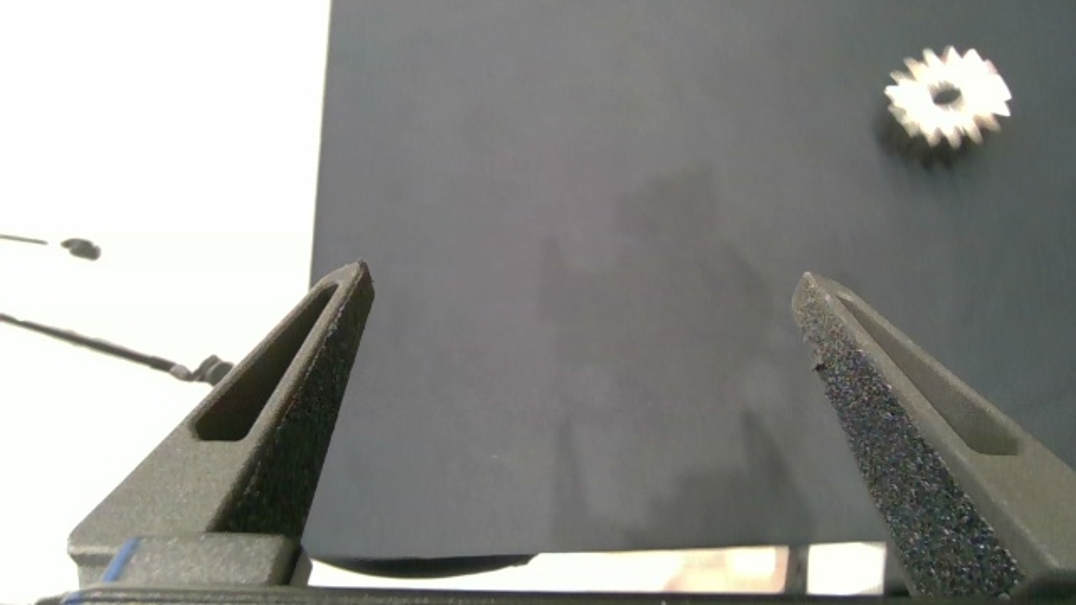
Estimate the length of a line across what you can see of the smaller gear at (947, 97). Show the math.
Real span ≈ 5.2 cm
Edge pixels: (922, 61), (979, 142)
Span in pixels = √((979 - 922)² + (142 - 61)²) = 99 px
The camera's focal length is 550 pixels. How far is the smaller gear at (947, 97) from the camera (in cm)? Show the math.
Distance from the camera = focal length · real span / span in pixels = 550 · 5.2 / 99 = 28.9 cm
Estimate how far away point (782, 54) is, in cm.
33.9
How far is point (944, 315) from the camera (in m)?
0.280
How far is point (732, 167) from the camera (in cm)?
33.1
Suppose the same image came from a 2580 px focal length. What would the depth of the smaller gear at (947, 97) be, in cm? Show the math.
Distance from the camera = focal length · real span / span in pixels = 2580 · 5.2 / 99 = 135.5 cm
